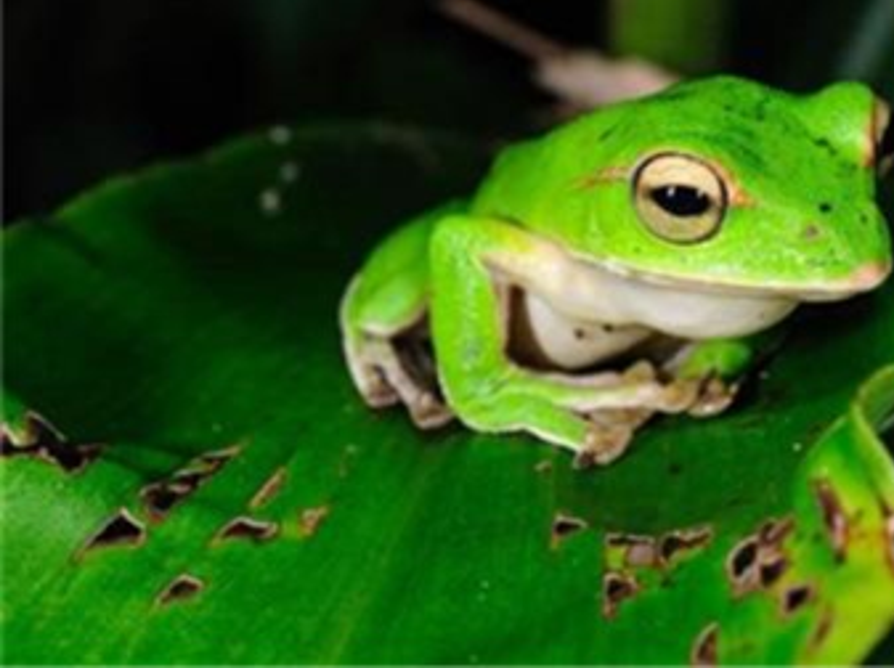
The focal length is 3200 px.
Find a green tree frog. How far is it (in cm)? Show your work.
Location: (627, 263)
Edges: (356, 380), (892, 152)
Span in the image = √((892 − 356)² + (380 − 152)²) = 582 px
True span ≈ 5.0 cm
Depth = focal length × true span / span in the image = 3200 × 5.0 / 582 = 27.5 cm
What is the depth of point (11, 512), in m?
0.253
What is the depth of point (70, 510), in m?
0.254
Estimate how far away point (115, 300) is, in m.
0.287
